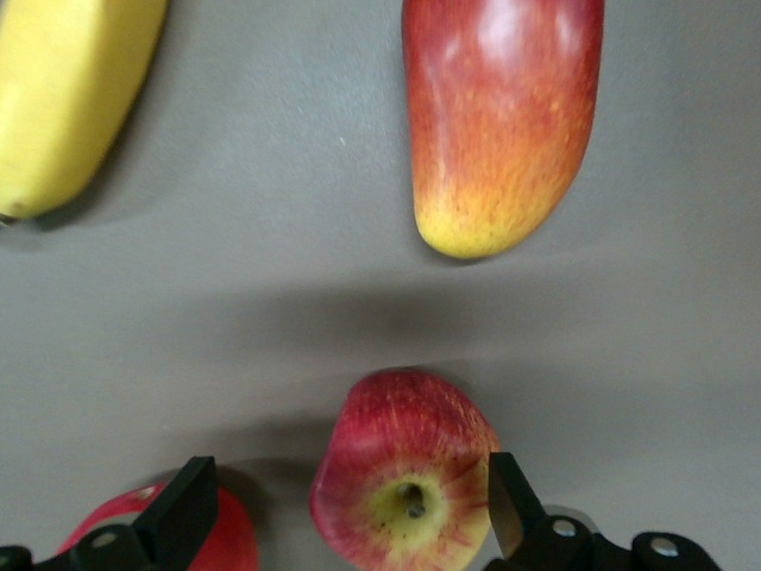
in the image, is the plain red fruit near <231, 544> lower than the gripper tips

Yes.

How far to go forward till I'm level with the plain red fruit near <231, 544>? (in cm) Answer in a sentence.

The forward offset of the plain red fruit near <231, 544> from the gripper's fingertips along the tool axis is 1.4 centimeters.

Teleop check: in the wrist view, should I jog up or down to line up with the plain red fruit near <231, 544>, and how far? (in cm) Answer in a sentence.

In the gripper's frame, the plain red fruit near <231, 544> sits relative to its pointing line, up or down, at 4.0 centimeters down.

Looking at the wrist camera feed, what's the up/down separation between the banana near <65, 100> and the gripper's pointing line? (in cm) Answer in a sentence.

The up/down move of the end effector in its own frame that lines it up with the banana near <65, 100> is 12.7 centimeters up.

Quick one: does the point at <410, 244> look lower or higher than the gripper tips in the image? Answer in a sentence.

In the image, the point at <410, 244> appears higher than the gripper tips.

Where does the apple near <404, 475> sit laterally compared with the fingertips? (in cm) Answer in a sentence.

Compared with the fingertips, the apple near <404, 475> sits off to the side by 1.7 centimeters to the right.

